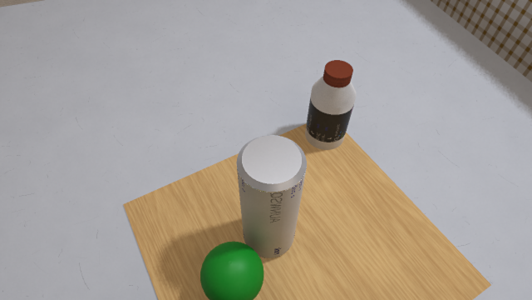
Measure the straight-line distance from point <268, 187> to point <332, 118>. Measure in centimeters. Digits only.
17.4
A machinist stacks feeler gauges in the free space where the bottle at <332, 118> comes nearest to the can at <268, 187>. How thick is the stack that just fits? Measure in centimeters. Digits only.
10.6
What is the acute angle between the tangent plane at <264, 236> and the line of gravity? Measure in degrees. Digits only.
0
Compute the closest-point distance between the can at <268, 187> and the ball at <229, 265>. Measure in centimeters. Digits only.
0.6
